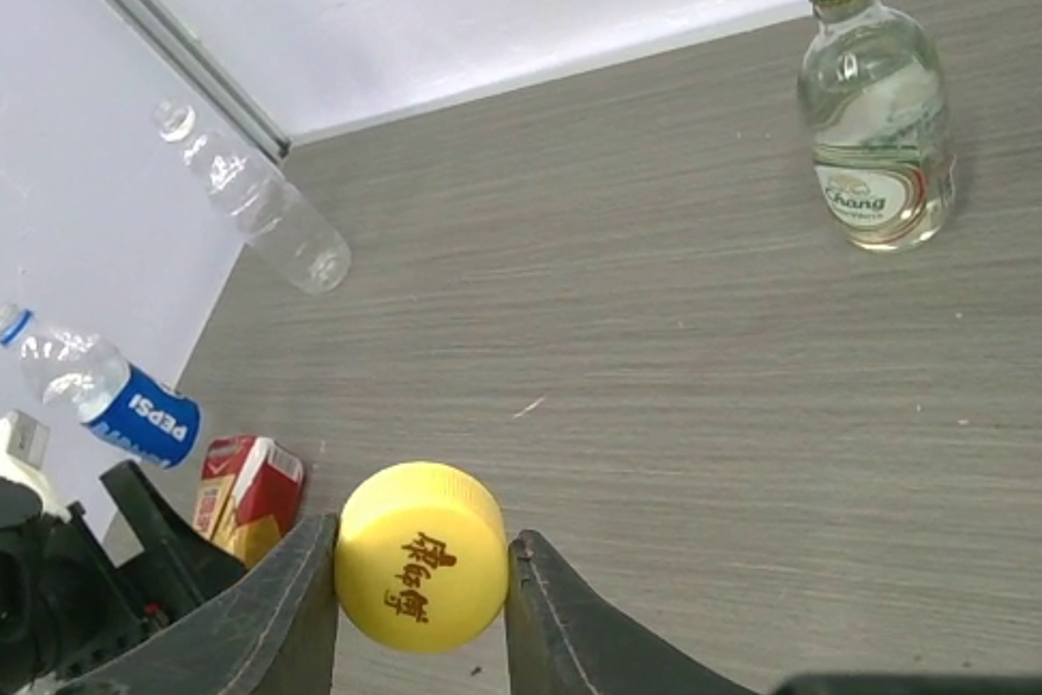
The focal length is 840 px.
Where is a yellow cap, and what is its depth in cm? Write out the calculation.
Position in the image: (421, 569)
Opposite edges: (421, 462), (421, 651)
Span in pixels = 651 - 462 = 189 px
Actual span ≈ 3.1 cm
Depth = focal length × actual span / span in pixels = 840 × 3.1 / 189 = 13.8 cm
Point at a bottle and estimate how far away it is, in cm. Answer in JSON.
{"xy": [873, 93], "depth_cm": 39.5}
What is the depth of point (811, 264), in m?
0.50
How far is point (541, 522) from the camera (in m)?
0.53
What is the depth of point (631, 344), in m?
0.55
